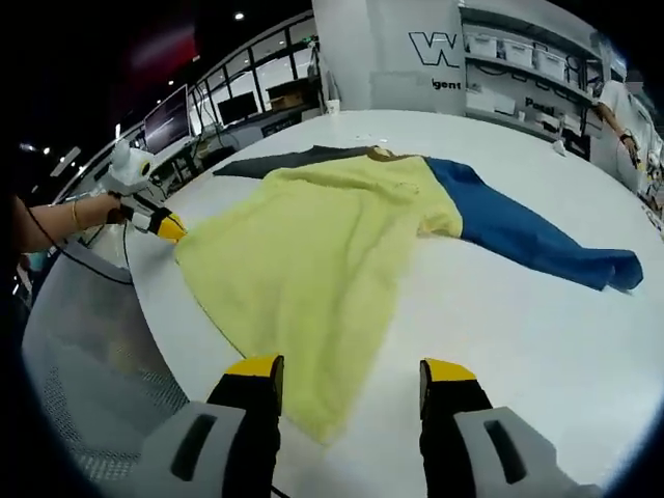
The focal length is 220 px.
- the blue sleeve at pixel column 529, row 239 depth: 17.4 centimeters
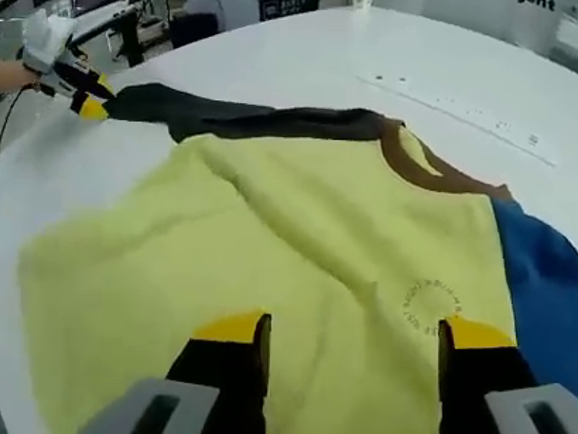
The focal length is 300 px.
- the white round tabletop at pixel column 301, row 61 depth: 44.6 centimeters
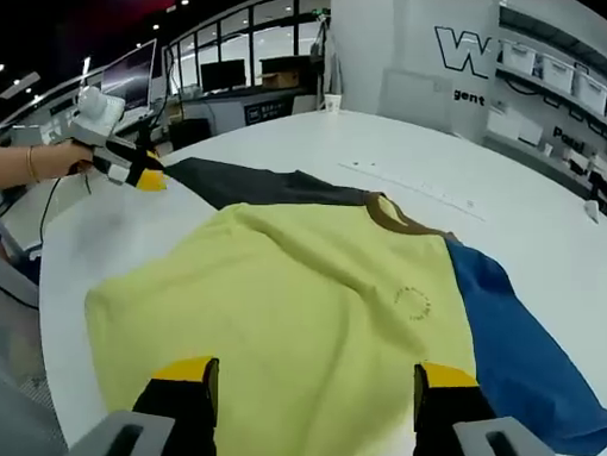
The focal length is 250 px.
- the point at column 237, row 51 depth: 367.2 centimeters
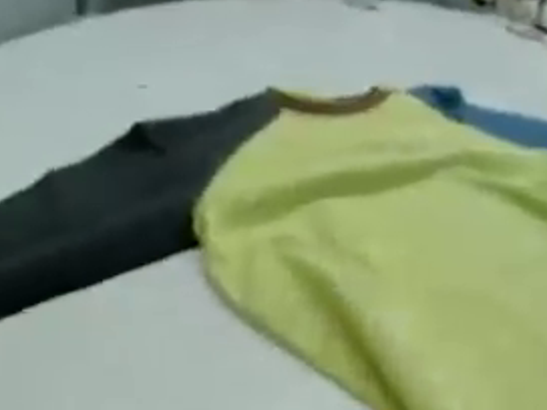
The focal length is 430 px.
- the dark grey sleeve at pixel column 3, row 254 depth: 22.6 centimeters
